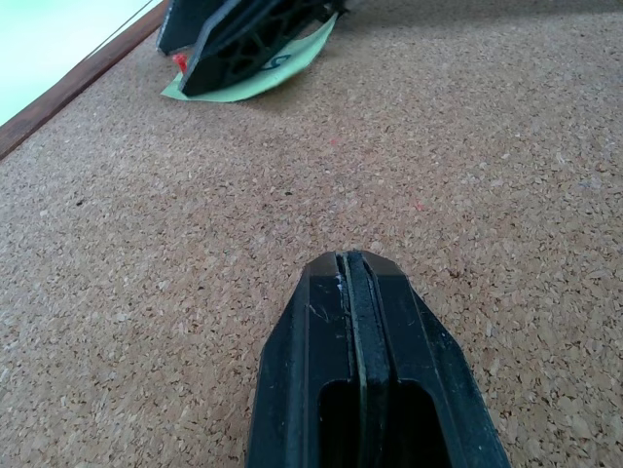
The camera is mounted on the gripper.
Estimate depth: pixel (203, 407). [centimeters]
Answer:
9.2
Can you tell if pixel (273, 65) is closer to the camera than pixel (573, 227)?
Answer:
no
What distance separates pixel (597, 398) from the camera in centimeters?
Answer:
8.3
